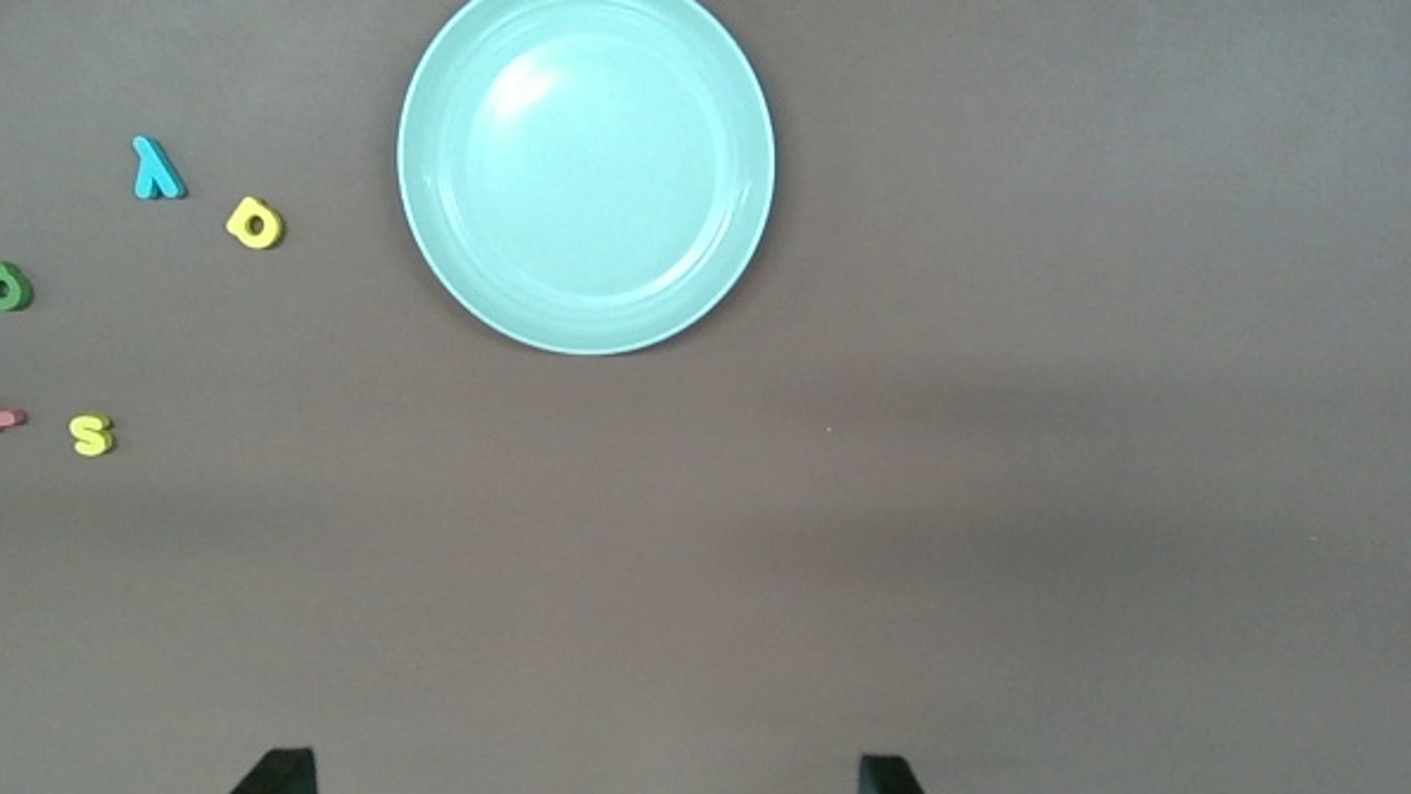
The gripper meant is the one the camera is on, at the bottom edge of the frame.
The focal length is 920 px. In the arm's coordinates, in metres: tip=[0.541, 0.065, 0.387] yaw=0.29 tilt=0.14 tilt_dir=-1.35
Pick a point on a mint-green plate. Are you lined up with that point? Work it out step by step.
Mint-green plate: at (585, 134)
Where the gripper would land: (637, 371)
Gap right in the picture ≈ -0.026 m
Gap up in the picture ≈ 0.133 m
Picture right, in the arm's axes = (cos(yaw), sin(yaw)) = (cos(0.29), sin(0.29)) = (0.958, 0.286)
Picture up, in the arm's axes = (-sin(yaw), cos(yaw)) = (-0.286, 0.958)
Move = gap right × picture right + gap up × picture up = -0.026 × (0.958, 0.286) + 0.133 × (-0.286, 0.958) = (-0.063, 0.120) m
Goal = tip + move = (0.541, 0.065) + (-0.063, 0.120) = (0.478, 0.185) m
Distance to move = √((-0.063)² + 0.120²) = 0.136 m
Lined up (within 0.02 m)? 0.136 ≥ 0.02, so no
